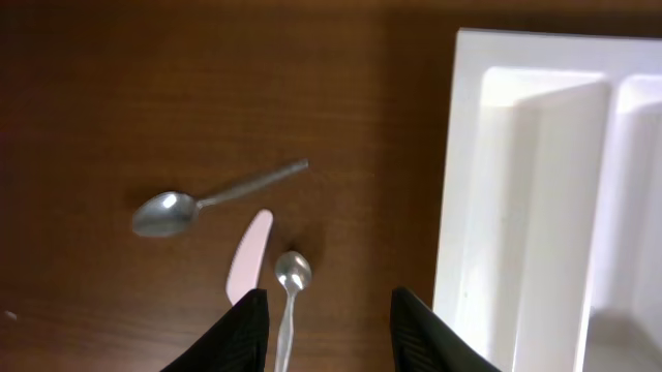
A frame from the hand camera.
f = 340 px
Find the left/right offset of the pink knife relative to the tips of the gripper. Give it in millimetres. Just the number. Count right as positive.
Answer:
-65
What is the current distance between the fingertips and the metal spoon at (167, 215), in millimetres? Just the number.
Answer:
202
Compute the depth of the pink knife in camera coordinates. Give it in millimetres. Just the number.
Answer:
258
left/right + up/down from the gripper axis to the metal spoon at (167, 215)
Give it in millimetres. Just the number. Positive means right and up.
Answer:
[-125, -59]
